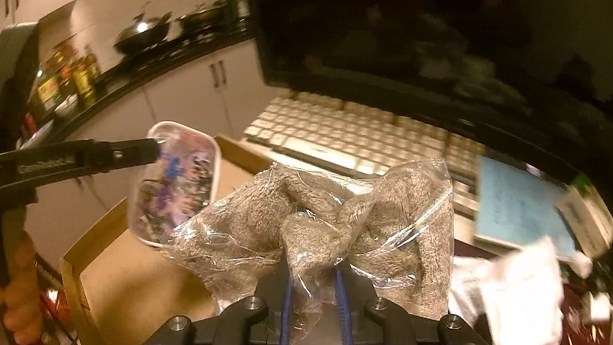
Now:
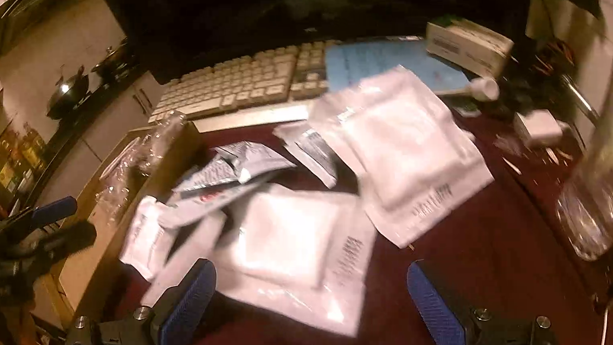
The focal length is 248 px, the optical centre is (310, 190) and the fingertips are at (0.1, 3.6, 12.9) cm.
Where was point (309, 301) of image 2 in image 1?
out of view
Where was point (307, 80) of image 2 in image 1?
[455, 188]
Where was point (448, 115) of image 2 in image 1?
[561, 298]
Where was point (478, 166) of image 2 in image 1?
[554, 343]
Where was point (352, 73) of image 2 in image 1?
[501, 208]
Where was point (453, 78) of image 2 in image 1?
[565, 243]
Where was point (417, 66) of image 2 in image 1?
[546, 221]
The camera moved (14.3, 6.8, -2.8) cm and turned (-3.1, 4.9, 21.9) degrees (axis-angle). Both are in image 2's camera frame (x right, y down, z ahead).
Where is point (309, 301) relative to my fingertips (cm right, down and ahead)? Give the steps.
Match in image 1: out of view, so can't triangulate
Estimated depth ~ 13.3 cm
Right of the camera ~ 0.0 cm
Down from the camera ~ 6.4 cm
From the fingertips = (right, down, depth) - fingertips = (0.0, 6.4, 13.3) - (0.1, 3.6, 12.9) = (-0.1, 2.8, 0.4) cm
Between the fingers? no
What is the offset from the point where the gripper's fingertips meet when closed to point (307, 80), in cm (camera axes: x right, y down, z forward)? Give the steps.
Match in image 1: (455, 188)
Lens distortion: too large to triangulate
Estimated depth ~ 30.3 cm
Right of the camera ~ -0.4 cm
Down from the camera ~ -14.6 cm
From the fingertips = (right, down, depth) - fingertips = (-0.4, -14.6, 30.3) - (0.1, 3.6, 12.9) = (-0.5, -18.2, 17.4) cm
Between the fingers? no
